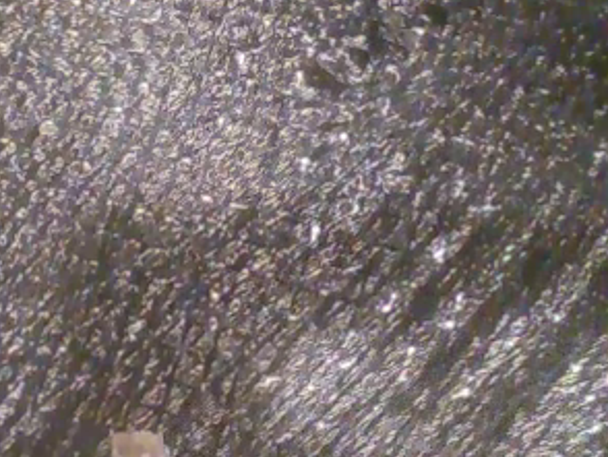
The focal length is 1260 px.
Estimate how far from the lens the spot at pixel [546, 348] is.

35.2 centimeters.

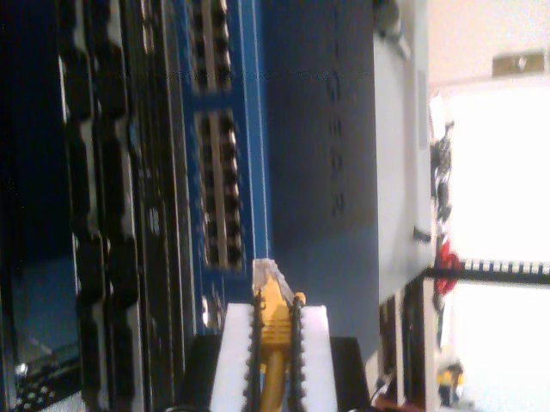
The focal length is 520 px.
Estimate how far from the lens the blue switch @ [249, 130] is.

28.5 centimeters.

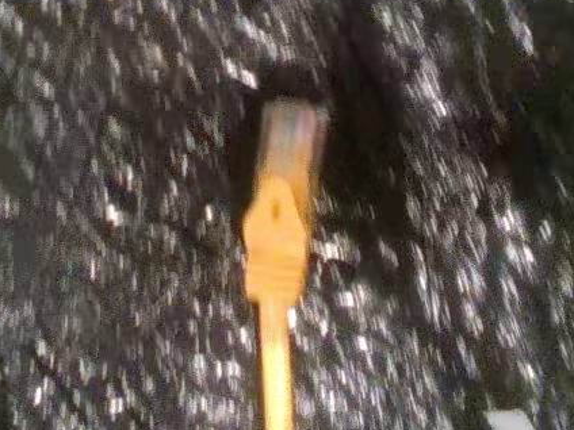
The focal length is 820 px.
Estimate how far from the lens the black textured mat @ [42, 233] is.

15.3 centimeters.

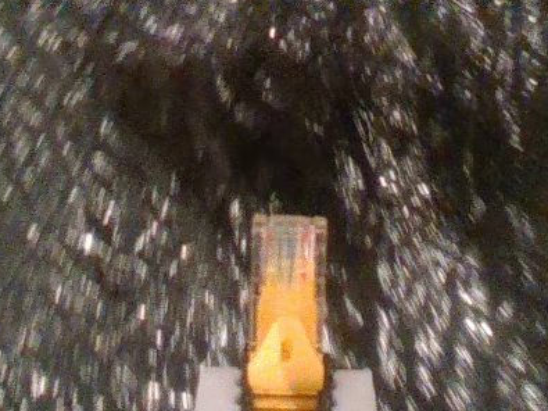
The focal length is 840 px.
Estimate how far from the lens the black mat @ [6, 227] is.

17.2 centimeters.

